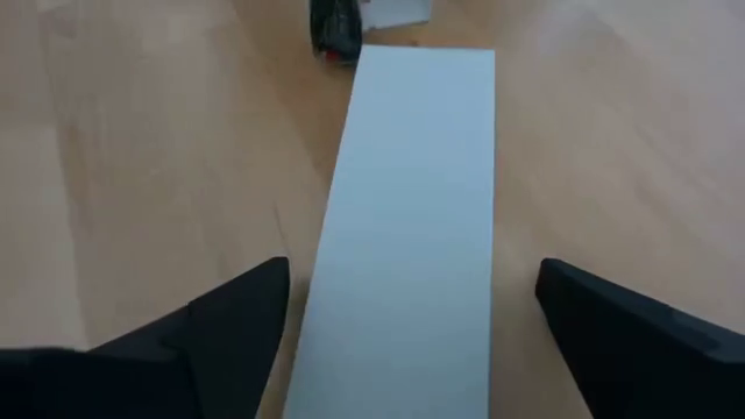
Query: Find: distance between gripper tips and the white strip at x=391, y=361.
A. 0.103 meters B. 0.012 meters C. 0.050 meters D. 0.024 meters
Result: D.
